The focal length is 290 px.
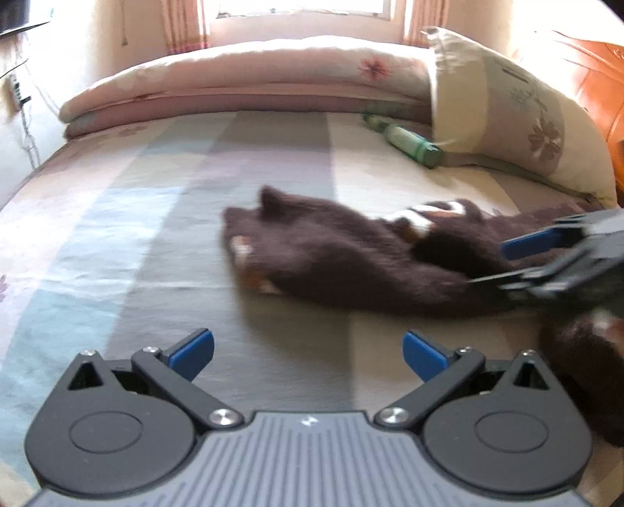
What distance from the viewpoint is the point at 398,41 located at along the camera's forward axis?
5.549ft

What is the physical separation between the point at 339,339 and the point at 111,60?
2376 mm

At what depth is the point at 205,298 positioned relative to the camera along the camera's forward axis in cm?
27.6

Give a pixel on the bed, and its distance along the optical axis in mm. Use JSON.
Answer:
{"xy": [156, 203], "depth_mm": 390}

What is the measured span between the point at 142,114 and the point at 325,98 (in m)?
0.531

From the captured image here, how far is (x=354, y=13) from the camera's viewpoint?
64.01 inches

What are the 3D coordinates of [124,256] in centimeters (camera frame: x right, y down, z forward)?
(-23.3, 0.1, 31.0)

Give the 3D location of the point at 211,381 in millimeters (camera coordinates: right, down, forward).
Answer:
(-84, 104, 217)

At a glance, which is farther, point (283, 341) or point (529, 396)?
point (283, 341)

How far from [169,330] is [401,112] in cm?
72.8

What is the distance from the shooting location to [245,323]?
0.260 meters

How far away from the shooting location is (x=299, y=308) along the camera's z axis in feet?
0.901

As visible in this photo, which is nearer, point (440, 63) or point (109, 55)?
point (440, 63)

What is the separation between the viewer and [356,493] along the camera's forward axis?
0.038 metres

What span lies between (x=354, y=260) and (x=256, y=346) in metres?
0.113

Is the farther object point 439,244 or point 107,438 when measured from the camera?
point 439,244

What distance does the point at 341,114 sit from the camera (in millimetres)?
695

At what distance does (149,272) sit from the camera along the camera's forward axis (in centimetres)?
29.4
